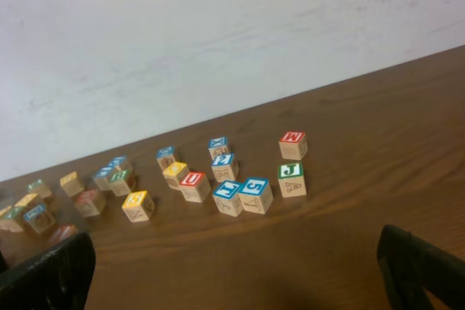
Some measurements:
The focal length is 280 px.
1. From the wrist camera view, how far is the block at pixel [294, 145] from the fingertips? Report lengths in m. Just the number.
0.320
